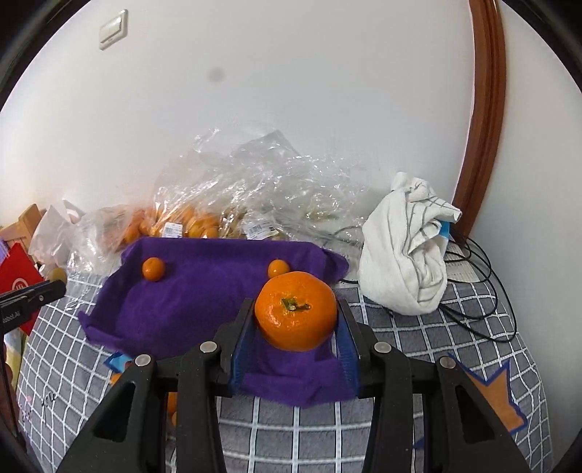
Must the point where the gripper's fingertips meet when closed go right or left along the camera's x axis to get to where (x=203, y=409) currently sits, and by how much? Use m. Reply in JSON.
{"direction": "left", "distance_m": 0.026}

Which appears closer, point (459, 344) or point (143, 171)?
point (459, 344)

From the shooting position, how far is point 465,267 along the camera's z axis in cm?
33.5

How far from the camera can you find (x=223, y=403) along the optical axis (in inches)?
7.54

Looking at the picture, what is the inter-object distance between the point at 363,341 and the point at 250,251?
0.282 m

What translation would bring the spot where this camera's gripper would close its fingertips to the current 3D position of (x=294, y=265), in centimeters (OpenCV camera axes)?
(-0.3, -1.1, 19.7)

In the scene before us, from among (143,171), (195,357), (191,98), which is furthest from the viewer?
(143,171)

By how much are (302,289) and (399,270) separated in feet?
0.613

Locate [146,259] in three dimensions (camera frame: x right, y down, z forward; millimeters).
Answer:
(-273, 22, 344)

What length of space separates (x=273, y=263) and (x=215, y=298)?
9.8cm

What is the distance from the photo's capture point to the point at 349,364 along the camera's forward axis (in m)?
0.076

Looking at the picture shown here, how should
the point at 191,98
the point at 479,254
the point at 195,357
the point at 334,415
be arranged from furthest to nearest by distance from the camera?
1. the point at 479,254
2. the point at 191,98
3. the point at 334,415
4. the point at 195,357

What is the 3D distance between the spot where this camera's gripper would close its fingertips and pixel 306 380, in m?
0.103

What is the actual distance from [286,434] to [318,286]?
7.04 inches

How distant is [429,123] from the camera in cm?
34.6

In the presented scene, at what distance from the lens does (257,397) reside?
7.84 inches

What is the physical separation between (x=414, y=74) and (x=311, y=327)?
46.6 cm

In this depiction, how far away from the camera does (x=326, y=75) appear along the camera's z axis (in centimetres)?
30.9

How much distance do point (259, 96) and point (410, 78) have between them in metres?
0.290

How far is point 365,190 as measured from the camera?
1.246 ft

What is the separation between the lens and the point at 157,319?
26.4 centimetres

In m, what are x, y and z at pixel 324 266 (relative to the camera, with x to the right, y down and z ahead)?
(0.040, 0.026, 0.306)

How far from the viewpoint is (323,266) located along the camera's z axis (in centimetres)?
30.5

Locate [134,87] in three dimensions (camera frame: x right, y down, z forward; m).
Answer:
(-0.340, -0.336, 0.286)

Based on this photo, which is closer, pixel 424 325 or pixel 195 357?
pixel 195 357

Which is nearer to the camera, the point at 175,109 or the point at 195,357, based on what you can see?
the point at 195,357

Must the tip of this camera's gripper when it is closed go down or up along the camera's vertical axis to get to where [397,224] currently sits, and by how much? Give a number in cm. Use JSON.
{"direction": "up", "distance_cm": 6.8}
